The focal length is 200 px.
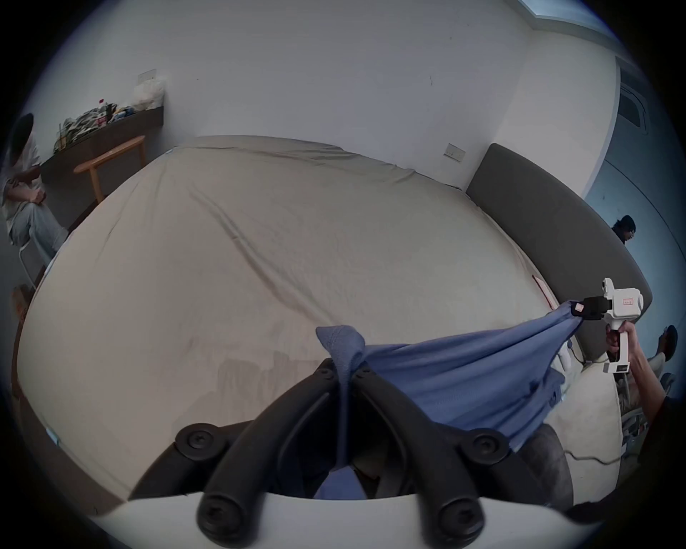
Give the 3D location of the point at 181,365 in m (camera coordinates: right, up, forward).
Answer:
(-0.209, -0.116, 0.191)

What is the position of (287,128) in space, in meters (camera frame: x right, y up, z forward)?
(-0.331, 0.860, 0.967)

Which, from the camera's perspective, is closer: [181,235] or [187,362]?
[187,362]

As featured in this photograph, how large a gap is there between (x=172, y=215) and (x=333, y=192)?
472 mm

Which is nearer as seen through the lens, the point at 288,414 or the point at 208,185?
the point at 288,414

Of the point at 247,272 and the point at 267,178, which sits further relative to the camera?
the point at 267,178

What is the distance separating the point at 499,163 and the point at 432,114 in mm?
577

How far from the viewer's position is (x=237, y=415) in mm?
180

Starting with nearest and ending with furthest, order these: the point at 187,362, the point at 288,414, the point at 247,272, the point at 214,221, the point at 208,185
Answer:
the point at 288,414, the point at 187,362, the point at 247,272, the point at 214,221, the point at 208,185

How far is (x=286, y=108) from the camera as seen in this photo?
34.37 inches

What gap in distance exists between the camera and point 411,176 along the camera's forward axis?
3.592ft

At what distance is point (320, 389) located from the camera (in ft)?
0.26

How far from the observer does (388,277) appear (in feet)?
1.34

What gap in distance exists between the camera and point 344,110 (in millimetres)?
927

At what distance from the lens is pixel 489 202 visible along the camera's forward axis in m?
1.12

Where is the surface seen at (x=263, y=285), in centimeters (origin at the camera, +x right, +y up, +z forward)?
(-13.1, -1.7, 31.5)

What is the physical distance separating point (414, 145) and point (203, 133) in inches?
53.38

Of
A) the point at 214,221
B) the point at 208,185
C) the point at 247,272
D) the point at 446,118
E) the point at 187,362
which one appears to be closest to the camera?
the point at 187,362

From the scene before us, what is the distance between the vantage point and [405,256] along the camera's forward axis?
481 millimetres

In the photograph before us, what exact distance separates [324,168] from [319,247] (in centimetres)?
51.2

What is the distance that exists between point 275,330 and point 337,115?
1.21m

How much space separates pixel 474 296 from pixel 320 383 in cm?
51.3

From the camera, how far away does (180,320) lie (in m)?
0.23
